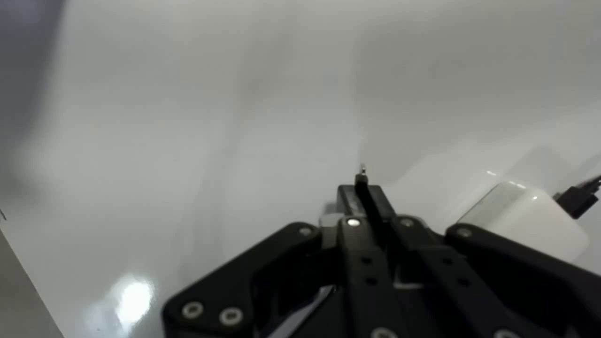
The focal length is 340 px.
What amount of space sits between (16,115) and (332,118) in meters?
0.172

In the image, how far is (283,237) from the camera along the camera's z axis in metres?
0.117

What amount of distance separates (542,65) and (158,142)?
0.210 m

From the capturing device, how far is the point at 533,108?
0.187m

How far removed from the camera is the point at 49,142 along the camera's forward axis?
0.191 meters

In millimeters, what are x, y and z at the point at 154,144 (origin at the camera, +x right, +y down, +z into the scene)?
(-81, -14, 191)

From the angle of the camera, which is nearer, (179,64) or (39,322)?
(179,64)

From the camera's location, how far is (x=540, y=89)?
185mm

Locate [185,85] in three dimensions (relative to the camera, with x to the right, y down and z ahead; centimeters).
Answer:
(-6.2, -4.5, 18.4)

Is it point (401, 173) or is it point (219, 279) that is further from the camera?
point (401, 173)

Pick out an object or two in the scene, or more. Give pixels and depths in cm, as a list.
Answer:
- white cube-shaped plastic charger (528, 220): 16.8 cm

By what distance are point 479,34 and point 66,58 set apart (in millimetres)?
216

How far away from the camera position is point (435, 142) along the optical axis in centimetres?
19.0

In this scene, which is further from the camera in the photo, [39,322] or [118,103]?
[39,322]

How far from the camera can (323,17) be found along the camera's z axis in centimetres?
17.8

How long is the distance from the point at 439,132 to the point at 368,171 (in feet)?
0.143

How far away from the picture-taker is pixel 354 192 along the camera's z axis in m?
0.158

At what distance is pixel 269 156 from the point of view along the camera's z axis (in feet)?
0.629
